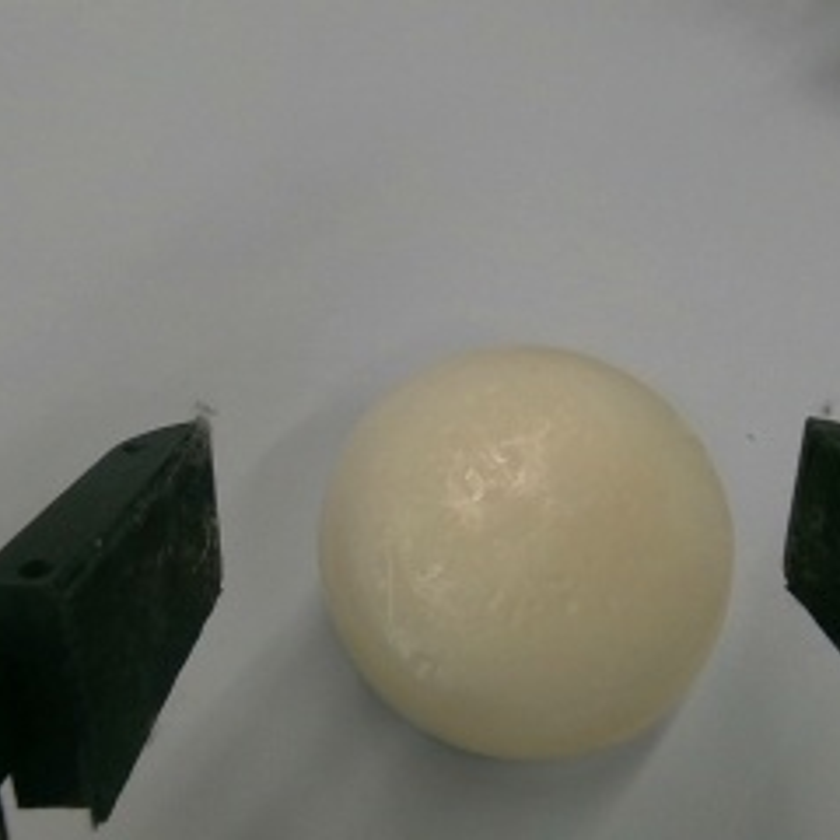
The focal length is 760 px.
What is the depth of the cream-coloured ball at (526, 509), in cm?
12.3
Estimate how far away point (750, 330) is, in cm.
17.5
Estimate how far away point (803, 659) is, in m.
0.142
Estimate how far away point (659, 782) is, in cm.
13.1
